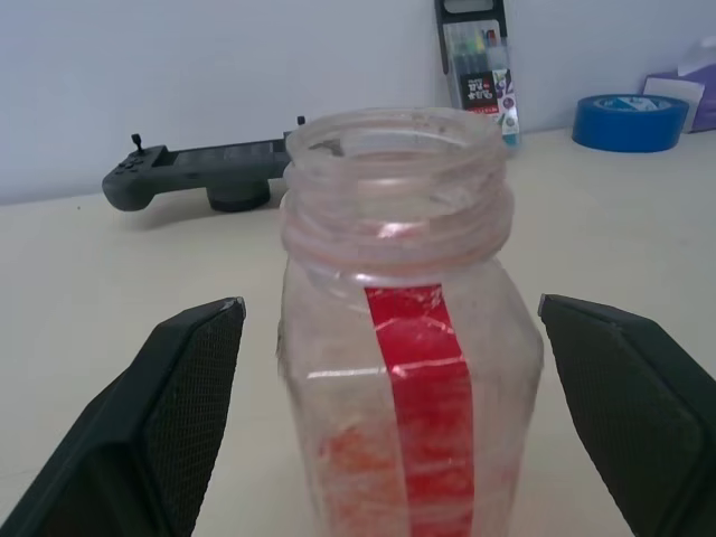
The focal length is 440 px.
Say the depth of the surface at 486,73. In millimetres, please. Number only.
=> 513
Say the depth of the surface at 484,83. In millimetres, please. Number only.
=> 512
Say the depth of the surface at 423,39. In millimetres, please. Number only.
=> 536
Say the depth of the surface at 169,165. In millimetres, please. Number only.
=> 437
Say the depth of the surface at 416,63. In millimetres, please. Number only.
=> 547
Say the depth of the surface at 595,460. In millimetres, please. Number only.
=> 81
